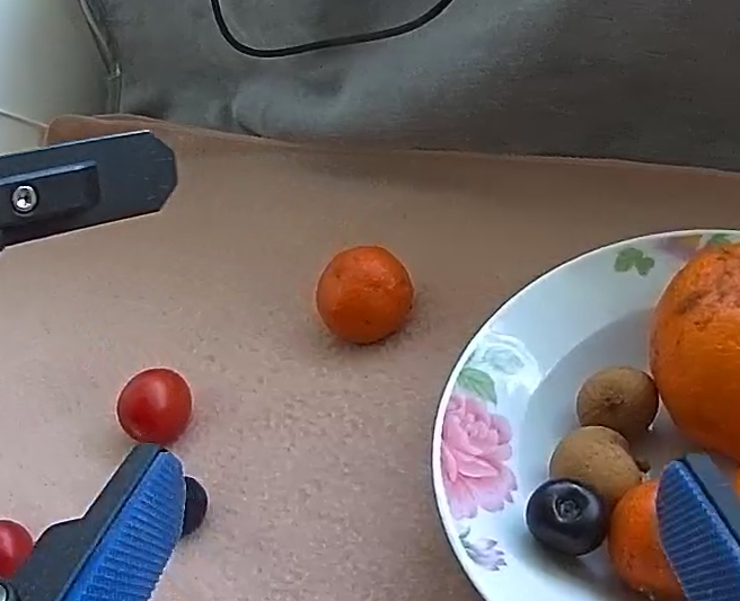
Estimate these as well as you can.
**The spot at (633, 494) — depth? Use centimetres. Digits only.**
17.3

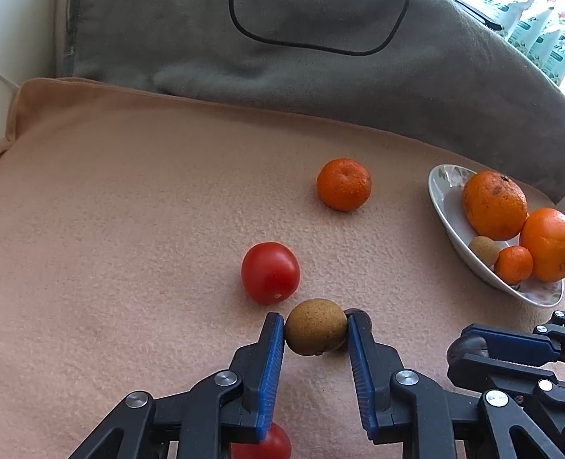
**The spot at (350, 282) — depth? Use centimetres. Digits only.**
17.9

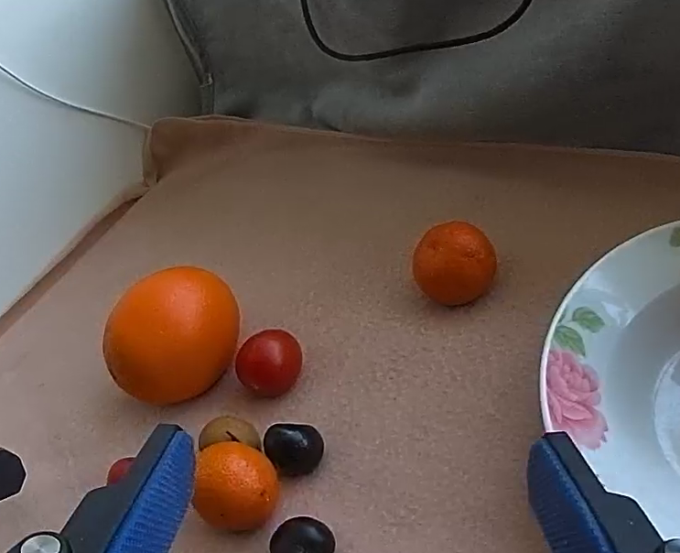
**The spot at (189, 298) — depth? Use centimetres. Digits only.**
26.7

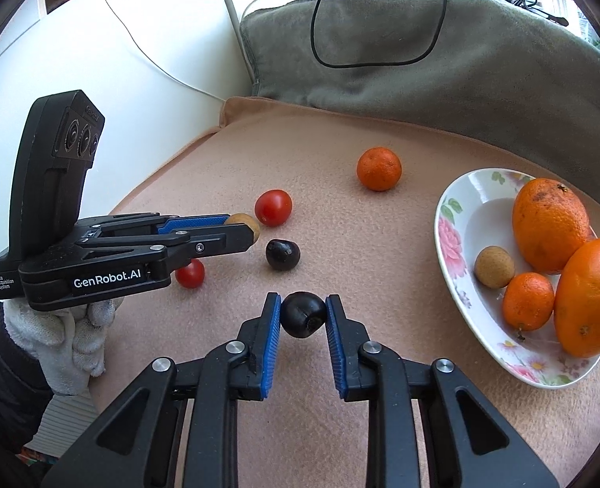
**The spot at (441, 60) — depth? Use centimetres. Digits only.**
16.2

